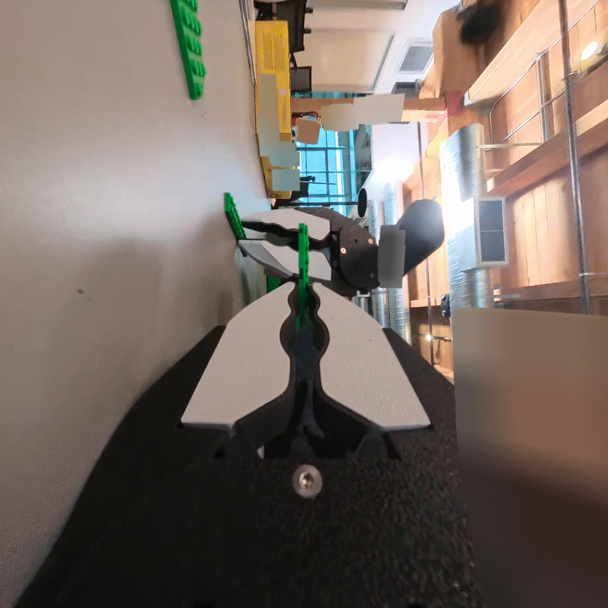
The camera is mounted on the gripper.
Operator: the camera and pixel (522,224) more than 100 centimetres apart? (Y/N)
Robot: Y
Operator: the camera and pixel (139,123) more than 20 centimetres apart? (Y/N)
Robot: N
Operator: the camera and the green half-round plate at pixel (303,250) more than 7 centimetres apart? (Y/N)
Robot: Y
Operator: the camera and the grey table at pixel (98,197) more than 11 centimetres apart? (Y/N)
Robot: N
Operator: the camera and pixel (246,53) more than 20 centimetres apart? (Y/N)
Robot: Y
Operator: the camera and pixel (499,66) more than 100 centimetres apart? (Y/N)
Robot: Y
